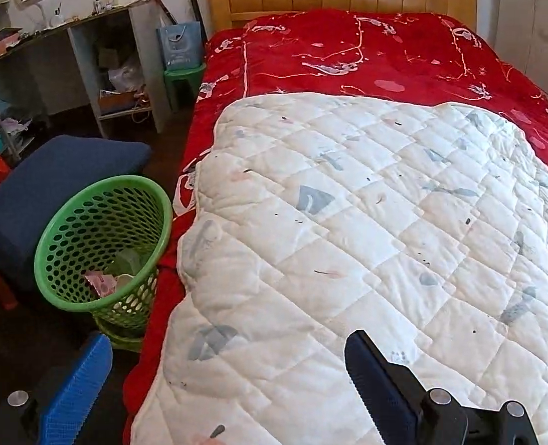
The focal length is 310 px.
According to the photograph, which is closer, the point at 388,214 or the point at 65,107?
the point at 388,214

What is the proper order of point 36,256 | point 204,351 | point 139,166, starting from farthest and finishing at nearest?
point 139,166, point 36,256, point 204,351

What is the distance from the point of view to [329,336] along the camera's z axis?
237 millimetres

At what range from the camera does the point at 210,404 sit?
0.654 feet

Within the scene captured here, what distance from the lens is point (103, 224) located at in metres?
0.573

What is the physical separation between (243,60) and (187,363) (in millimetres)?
938

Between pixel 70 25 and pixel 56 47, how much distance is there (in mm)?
650

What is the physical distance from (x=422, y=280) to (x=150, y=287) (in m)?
0.384

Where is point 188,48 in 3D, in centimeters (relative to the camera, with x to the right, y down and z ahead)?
(-45.4, -102.4, 154.4)

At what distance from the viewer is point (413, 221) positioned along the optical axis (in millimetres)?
364

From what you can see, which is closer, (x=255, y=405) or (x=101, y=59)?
(x=255, y=405)

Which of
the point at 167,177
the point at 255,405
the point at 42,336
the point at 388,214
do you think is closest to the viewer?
the point at 255,405

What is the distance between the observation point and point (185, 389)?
226 mm

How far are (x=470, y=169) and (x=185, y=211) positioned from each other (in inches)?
19.65

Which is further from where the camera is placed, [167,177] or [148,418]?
[167,177]

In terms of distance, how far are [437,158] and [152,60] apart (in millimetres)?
1566

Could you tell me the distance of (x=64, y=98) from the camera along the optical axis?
5.876ft

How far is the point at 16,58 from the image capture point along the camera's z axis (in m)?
1.428

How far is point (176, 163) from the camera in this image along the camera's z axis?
139.3 centimetres

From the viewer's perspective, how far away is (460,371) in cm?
21.4

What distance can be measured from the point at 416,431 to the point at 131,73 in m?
1.815

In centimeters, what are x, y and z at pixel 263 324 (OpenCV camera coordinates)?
(-0.8, 8.5, 24.8)

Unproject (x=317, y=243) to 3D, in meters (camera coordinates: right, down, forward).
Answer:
(0.044, 0.021, 0.312)
